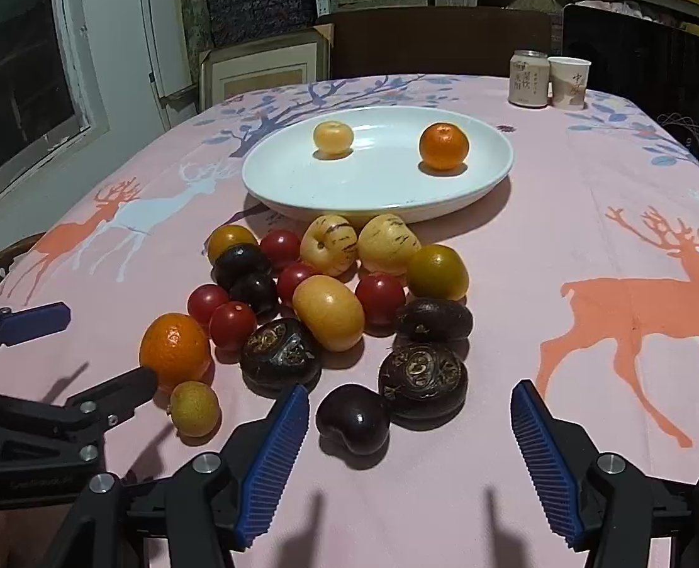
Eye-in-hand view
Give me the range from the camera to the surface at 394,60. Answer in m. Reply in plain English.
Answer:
Measured from the camera, the surface at 394,60 is 1.271 metres away.
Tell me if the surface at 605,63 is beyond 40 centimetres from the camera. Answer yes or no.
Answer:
yes
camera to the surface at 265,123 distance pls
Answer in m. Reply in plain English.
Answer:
The z-distance from the camera to the surface at 265,123 is 0.565 metres.
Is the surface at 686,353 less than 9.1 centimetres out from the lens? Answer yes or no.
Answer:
no
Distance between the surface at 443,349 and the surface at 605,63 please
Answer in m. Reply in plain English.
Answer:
The Euclidean distance from the surface at 443,349 to the surface at 605,63 measures 1.332 metres.
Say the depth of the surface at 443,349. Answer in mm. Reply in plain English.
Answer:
The z-distance from the camera to the surface at 443,349 is 179 millimetres.
